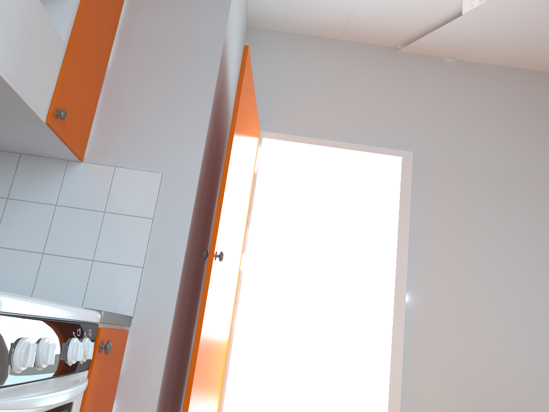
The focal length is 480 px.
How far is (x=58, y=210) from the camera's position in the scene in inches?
70.9

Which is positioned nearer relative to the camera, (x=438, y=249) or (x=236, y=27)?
(x=236, y=27)

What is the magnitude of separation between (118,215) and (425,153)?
194cm

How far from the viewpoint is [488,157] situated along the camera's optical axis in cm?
292

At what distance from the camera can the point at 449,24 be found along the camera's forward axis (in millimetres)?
2796

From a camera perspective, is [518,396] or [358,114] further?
[358,114]

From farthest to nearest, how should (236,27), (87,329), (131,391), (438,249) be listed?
1. (438,249)
2. (236,27)
3. (131,391)
4. (87,329)

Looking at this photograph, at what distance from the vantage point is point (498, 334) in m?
2.62

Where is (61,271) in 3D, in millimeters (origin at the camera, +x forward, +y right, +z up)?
(1737, -725, -258)

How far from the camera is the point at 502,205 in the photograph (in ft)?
9.29

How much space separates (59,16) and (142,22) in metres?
0.50

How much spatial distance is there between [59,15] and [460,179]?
91.5 inches

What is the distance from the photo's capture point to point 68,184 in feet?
6.01

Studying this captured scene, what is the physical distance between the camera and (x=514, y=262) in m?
2.74

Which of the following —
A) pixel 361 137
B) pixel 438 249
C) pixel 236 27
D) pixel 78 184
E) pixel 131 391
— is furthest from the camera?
pixel 361 137

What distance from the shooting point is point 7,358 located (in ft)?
2.69

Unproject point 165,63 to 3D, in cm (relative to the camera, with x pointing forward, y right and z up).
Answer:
(200, -40, 58)

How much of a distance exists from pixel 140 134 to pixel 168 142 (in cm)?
12

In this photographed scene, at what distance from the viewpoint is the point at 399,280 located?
266 cm

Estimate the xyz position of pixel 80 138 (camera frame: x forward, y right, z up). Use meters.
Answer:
(1.80, -0.68, 0.23)

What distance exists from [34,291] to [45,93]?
0.71m

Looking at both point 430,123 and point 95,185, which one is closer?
point 95,185

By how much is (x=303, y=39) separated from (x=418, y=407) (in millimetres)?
2295
